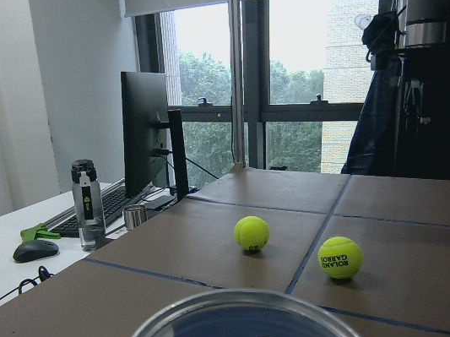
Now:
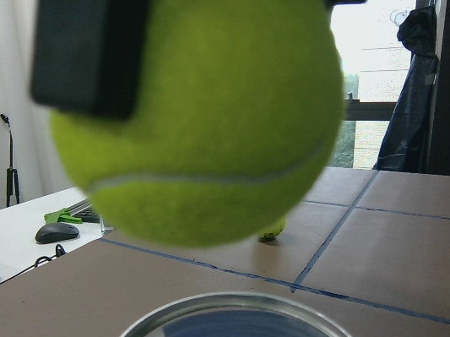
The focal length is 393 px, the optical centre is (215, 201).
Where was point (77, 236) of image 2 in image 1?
[56, 252]
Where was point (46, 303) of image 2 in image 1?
[37, 332]
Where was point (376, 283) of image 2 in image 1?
[360, 293]
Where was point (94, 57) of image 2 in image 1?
moved
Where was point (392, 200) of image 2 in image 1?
[367, 206]
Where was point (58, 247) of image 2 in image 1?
[41, 268]
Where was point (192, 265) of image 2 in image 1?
[181, 283]
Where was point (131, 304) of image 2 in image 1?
[125, 328]
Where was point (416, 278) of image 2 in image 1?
[397, 286]
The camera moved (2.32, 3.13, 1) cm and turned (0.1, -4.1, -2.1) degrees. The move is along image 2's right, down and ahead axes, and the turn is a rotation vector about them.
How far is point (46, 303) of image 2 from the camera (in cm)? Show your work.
Same point in image 1: (37, 332)
Lens distortion: small
Corrected for the turn = (37, 332) rotated by (-0.1, 4.1, 2.1) degrees = (65, 323)
Parallax in y = 323 - 303 = 20 px
Pixels from centre = 323 - 201 = 122 px
Depth = (focal length * move down - pixels from centre * move ahead) / parallax = (393 * 3.13 - 122 * 1) / 20 = (1230.09 - 122) / 20 = 1108.09 / 20 = 55.4 cm
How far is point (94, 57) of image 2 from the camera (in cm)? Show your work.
Same point in image 1: it moved, so can't triangulate
Depth by eye: about 12.8 cm
